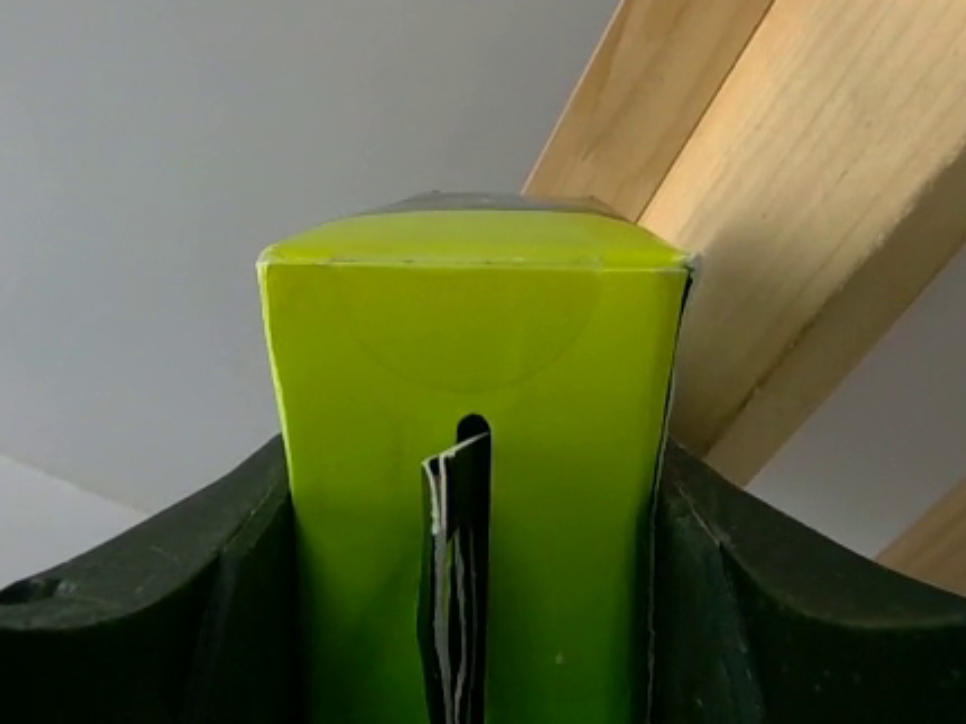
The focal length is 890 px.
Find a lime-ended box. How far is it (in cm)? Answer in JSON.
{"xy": [431, 323], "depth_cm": 9.9}
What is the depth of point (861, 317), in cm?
18.5
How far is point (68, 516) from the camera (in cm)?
69.5
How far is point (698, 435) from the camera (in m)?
0.22
